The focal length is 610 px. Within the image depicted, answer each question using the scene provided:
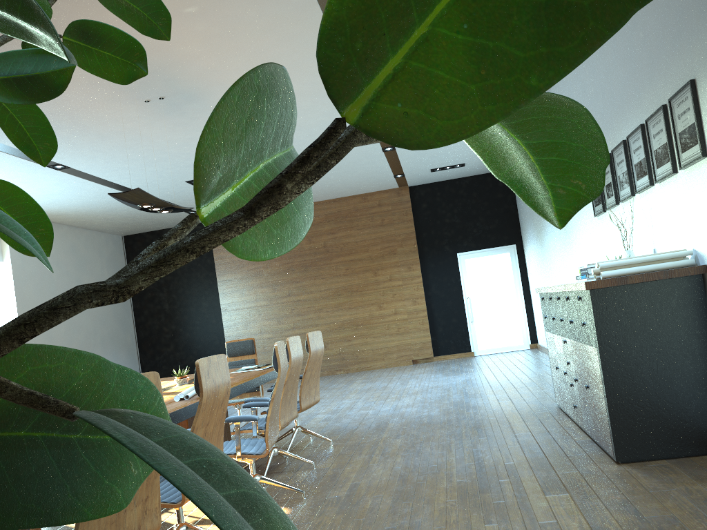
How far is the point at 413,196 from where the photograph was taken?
12.9 meters

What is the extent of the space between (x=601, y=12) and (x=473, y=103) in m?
0.07

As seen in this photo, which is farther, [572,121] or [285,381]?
[285,381]

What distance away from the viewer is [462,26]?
300mm

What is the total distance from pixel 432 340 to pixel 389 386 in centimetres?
318

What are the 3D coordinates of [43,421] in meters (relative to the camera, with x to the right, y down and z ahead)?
(-0.20, 0.08, 0.40)

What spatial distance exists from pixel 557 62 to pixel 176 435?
0.88ft

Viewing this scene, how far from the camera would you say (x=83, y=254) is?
12275mm

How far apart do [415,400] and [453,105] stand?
7843mm

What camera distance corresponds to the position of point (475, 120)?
314 mm

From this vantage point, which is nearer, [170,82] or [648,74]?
[648,74]

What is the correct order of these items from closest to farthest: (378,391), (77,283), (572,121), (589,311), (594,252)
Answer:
(572,121) → (589,311) → (594,252) → (378,391) → (77,283)

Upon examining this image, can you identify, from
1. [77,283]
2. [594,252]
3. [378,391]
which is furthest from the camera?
[77,283]

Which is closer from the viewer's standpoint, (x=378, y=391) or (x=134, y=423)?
(x=134, y=423)

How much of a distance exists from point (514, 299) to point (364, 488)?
8.90 m

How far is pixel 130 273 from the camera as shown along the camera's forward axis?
0.32 m

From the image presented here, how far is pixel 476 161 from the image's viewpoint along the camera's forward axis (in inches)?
450

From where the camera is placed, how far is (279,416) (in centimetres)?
492

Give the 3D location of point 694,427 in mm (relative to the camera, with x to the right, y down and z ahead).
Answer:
(2225, 875, 3986)

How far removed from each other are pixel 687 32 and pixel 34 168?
7.53m

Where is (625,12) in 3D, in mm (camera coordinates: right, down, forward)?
(118, -122, 266)

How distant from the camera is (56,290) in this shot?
1126 cm

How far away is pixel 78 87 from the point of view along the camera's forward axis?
5763 millimetres
